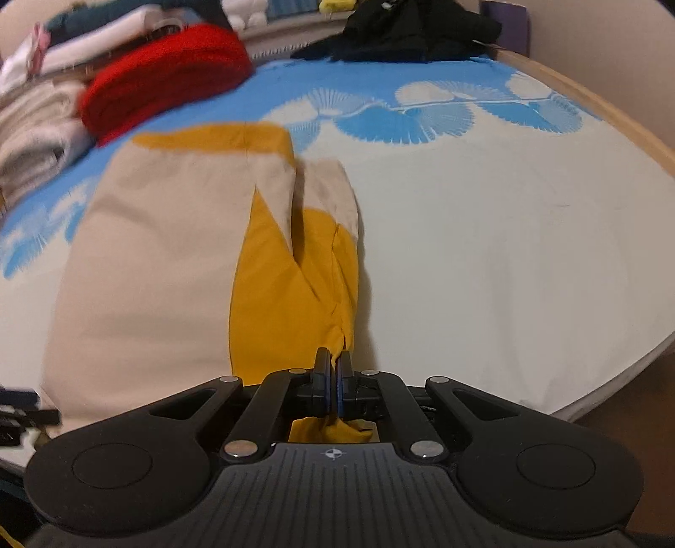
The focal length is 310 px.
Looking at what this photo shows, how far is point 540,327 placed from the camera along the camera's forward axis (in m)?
0.22

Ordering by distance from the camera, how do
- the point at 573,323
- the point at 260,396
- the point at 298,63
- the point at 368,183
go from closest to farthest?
the point at 260,396, the point at 573,323, the point at 368,183, the point at 298,63

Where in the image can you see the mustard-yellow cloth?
(290, 286)

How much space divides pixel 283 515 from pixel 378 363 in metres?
0.20

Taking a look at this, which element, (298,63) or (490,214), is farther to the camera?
(298,63)

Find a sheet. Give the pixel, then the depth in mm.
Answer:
[506, 253], 278 mm

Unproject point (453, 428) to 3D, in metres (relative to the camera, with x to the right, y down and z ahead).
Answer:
(0.029, 0.035, 0.068)

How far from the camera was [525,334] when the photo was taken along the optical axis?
0.736 ft

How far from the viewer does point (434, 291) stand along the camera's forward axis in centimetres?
26.5

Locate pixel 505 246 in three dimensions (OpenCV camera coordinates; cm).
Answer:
(16.9, -3.7, 28.3)

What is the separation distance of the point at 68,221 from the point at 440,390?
75.3 cm

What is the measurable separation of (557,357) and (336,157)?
0.38m

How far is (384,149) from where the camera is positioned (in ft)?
1.41

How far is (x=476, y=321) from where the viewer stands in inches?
9.42

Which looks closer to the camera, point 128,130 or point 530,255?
point 530,255

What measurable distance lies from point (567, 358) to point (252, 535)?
0.26 meters

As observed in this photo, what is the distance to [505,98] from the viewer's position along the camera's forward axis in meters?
0.54

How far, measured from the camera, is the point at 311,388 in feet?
0.33

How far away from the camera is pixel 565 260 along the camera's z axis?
0.852ft
